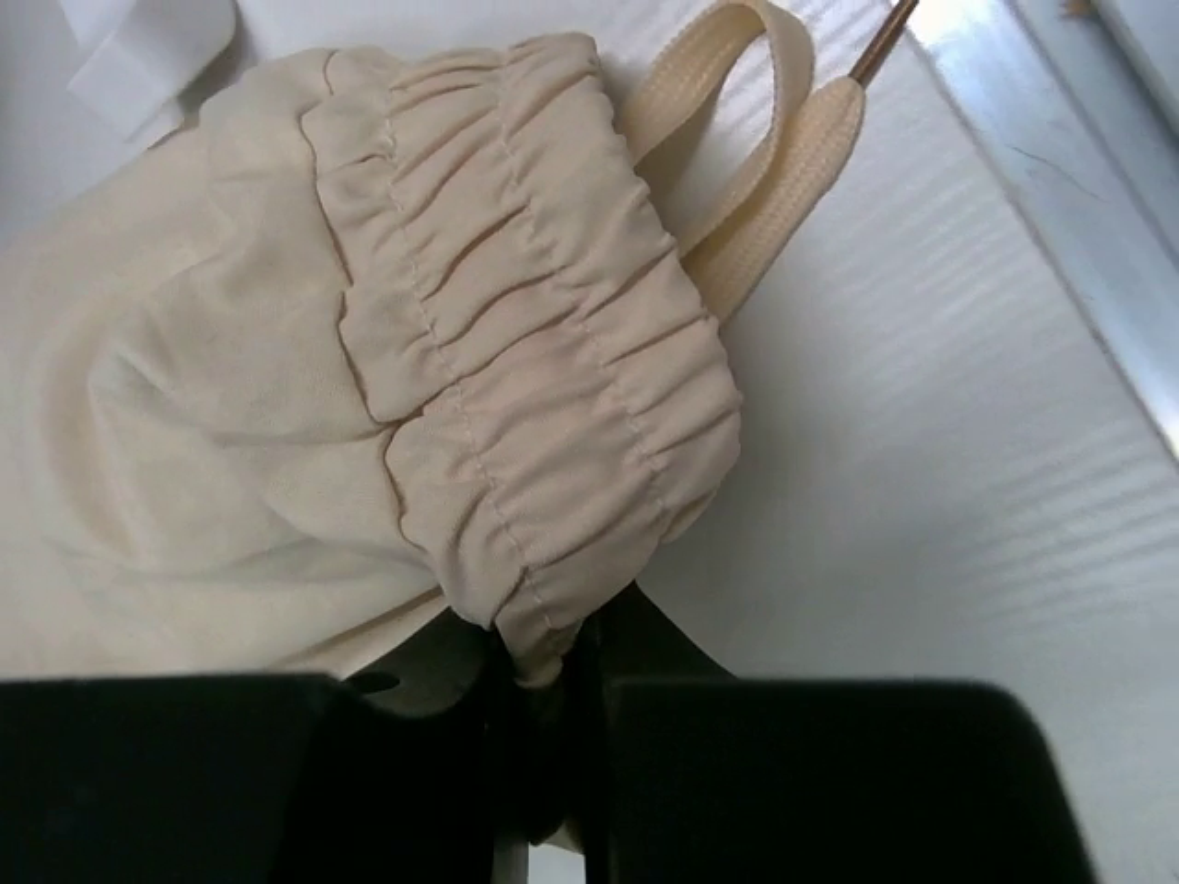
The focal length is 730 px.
- the gathered waistband near (516,350) width (real): 4.9 centimetres
- nearer the camera, the gathered waistband near (516,350) or the drawstring near (756,166): The gathered waistband
- the gathered waistband near (516,350) measured length: 8.4 centimetres
